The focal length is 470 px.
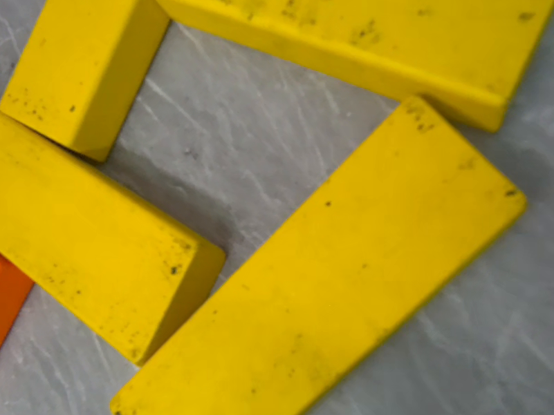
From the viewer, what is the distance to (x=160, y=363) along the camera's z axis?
99mm

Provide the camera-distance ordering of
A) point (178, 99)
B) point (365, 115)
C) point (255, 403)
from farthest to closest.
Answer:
point (178, 99)
point (365, 115)
point (255, 403)

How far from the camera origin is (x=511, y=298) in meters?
0.091

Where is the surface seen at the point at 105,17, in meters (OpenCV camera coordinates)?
(-0.044, -0.045, 0.127)

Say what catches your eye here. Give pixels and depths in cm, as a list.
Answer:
- slanted yellow bar [315, 305]: 9.1 cm

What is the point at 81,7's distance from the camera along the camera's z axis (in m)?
0.131

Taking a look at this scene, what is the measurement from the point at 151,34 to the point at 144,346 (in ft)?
0.259

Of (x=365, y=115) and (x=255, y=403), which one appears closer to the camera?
(x=255, y=403)

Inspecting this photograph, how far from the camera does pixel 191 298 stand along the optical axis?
0.107 metres

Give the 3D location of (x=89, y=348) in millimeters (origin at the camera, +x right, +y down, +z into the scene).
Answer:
(-51, 36, 123)

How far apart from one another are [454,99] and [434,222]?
0.078 ft

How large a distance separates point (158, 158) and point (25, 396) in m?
0.073

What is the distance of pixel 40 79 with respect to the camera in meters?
0.130

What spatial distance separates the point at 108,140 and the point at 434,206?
0.296 feet

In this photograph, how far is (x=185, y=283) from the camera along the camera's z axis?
10.3 cm

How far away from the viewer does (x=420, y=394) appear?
9.2 centimetres

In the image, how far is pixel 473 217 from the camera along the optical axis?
0.084m
